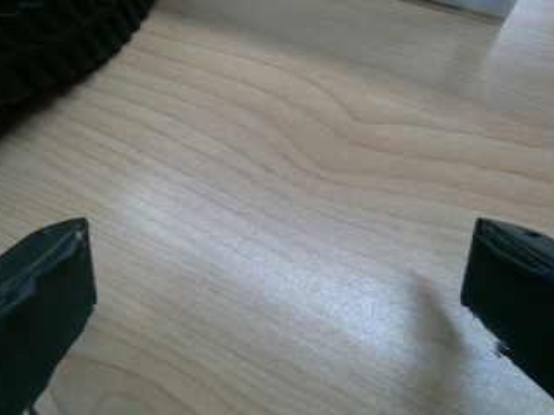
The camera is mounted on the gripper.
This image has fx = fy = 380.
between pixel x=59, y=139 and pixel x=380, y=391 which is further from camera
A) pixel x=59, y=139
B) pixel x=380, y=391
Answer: A
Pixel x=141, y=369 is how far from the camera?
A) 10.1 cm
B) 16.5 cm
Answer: A
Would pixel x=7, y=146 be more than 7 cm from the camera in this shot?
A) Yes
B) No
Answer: A
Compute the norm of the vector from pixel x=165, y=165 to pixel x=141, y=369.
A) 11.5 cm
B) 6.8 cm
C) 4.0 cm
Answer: B
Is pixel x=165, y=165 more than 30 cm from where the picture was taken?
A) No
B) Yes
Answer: A
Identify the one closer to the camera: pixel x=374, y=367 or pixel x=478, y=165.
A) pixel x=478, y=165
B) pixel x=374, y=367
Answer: B
